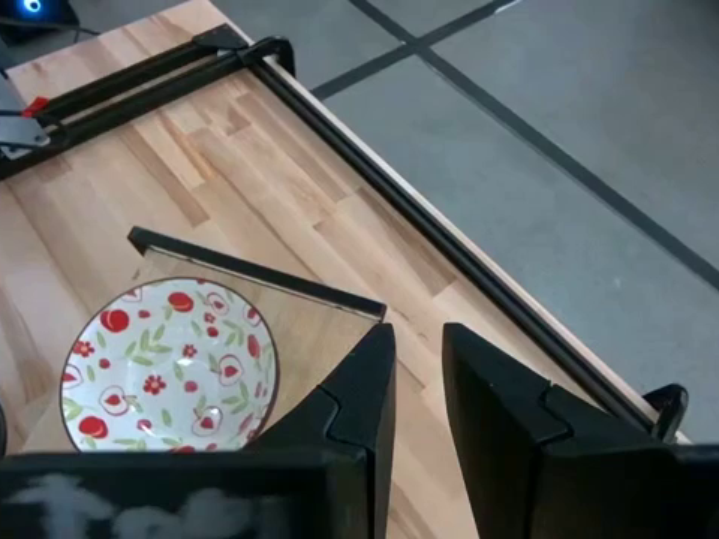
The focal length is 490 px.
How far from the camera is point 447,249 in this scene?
585mm

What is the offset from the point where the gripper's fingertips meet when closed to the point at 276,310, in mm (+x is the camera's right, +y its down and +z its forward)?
(-80, 14, 275)

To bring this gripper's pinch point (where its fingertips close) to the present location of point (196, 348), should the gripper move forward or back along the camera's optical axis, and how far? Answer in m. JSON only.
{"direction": "forward", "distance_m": 0.211}

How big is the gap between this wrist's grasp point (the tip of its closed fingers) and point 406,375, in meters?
0.419

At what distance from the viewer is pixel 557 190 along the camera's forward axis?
176.8 centimetres

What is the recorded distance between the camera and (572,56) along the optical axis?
7.066 feet

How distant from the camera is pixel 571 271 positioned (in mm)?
1598

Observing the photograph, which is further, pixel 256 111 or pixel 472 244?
pixel 256 111

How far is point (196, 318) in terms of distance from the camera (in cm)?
31.7

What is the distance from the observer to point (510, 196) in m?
1.750

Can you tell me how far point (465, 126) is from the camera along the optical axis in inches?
75.44

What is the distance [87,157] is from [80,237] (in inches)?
4.81

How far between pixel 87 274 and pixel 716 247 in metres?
1.912

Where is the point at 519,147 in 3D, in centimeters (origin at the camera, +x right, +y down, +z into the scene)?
(62.0, -47.4, 187.0)

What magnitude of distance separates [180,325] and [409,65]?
2.016 meters

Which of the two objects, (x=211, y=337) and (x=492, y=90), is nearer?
(x=211, y=337)

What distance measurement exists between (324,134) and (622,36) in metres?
2.223

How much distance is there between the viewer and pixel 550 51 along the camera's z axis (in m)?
2.167

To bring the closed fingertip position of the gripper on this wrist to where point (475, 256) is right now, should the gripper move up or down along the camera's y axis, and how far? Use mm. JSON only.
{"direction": "up", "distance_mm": 34}

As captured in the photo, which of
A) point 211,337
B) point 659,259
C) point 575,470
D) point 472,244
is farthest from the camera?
point 659,259

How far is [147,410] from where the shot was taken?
30.3 centimetres

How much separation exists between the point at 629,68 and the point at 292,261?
220.3cm

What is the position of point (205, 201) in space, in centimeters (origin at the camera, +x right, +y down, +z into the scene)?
(-18.8, -8.4, 61.2)

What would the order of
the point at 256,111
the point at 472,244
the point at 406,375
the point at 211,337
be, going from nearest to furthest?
1. the point at 211,337
2. the point at 406,375
3. the point at 472,244
4. the point at 256,111

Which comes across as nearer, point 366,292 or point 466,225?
point 366,292

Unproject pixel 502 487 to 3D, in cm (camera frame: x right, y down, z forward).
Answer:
(2.1, 3.2, 7.1)

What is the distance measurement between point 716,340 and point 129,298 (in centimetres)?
174.6
